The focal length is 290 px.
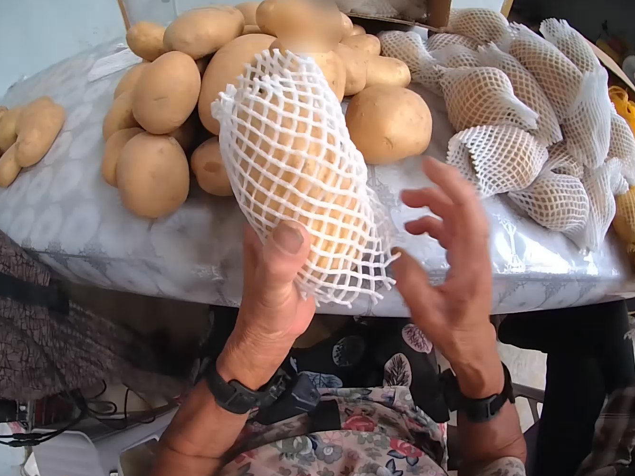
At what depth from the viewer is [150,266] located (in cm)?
28.8

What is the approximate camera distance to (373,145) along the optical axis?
27.8 cm

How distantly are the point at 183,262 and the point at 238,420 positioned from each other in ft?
0.560

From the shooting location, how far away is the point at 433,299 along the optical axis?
0.183 m

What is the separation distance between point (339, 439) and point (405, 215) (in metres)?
0.247

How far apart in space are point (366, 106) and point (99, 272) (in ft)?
1.244

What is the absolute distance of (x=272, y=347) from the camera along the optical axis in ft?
0.670

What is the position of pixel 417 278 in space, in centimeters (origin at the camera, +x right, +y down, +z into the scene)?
(6.8, 2.6, 18.8)

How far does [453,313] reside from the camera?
0.176 meters

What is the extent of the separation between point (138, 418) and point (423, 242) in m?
0.775

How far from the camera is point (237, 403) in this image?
211mm

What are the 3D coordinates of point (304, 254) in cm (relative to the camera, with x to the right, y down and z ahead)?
(-0.7, 0.9, 15.5)

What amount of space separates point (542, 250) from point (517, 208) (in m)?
0.063

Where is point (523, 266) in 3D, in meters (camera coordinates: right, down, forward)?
(0.240, 0.027, 0.277)

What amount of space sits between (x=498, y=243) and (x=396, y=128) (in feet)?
0.565

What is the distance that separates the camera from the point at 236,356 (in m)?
0.202

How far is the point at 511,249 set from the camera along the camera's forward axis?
0.284m

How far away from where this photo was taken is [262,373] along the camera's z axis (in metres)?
0.216
